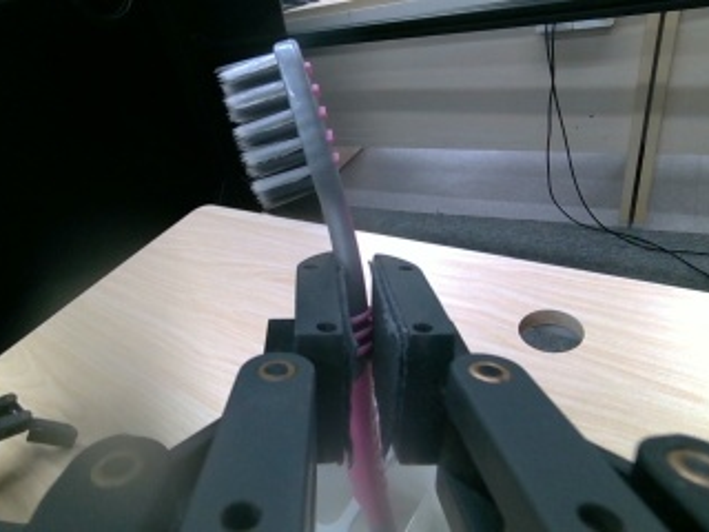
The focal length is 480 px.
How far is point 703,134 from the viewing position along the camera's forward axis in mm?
1226

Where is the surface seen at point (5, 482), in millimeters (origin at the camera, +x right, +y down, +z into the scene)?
(-314, 195, 404)

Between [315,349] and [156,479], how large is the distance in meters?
0.031

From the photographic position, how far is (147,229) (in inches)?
61.99

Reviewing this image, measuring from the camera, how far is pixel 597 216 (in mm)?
1506

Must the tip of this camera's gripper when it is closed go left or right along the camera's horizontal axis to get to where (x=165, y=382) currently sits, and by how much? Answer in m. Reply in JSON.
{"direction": "left", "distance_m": 0.186}

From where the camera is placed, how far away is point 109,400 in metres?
0.457

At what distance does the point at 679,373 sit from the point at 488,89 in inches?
47.26

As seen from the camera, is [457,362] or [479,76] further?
[479,76]

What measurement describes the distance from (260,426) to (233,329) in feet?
1.519

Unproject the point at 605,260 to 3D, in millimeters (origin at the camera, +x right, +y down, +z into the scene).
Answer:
(696, -16, 1406)

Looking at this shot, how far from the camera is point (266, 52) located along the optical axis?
1.324 m

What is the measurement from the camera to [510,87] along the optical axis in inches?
54.01

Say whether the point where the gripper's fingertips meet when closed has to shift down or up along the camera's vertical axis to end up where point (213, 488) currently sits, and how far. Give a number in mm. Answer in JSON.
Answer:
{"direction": "down", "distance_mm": 16}

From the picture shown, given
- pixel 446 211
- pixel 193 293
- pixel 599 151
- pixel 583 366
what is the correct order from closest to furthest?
pixel 583 366 → pixel 193 293 → pixel 599 151 → pixel 446 211

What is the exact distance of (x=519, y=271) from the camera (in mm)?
479

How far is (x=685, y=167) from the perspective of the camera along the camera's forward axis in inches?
56.57

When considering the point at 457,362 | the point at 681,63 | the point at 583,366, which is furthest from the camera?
the point at 681,63

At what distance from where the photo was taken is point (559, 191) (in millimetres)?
1522

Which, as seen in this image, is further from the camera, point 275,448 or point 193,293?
point 193,293

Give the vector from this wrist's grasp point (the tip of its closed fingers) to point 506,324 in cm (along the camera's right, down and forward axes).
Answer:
(13.2, 4.5, 31.8)

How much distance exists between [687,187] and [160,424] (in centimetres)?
155.0

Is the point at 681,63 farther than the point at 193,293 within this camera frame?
Yes

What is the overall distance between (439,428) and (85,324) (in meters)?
0.598

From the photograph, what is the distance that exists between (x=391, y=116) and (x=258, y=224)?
108.6 centimetres

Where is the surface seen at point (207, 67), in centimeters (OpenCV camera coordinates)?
(-46.6, -62.6, 147.8)

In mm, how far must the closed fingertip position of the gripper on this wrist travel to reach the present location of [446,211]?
1711
